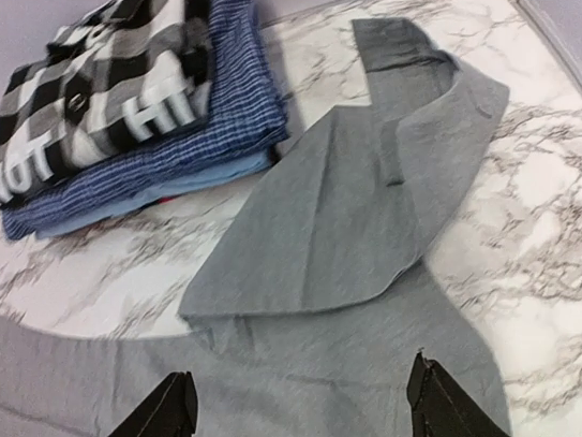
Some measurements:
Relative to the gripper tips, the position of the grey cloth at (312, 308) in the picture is higher.
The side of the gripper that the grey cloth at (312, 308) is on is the right.
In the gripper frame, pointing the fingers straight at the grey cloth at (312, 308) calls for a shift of 0.5 in right and 2.8 in down.
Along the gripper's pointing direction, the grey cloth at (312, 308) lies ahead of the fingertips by 4.5 in.
